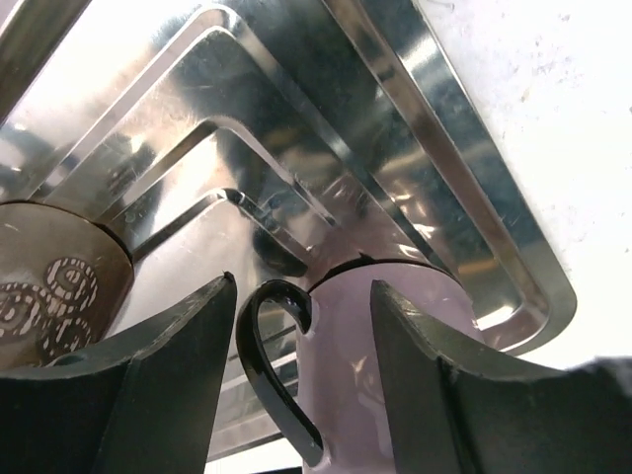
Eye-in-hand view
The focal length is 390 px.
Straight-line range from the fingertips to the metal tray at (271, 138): 5.6 cm.
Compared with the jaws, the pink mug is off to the right.
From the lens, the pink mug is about 13.5 cm away.
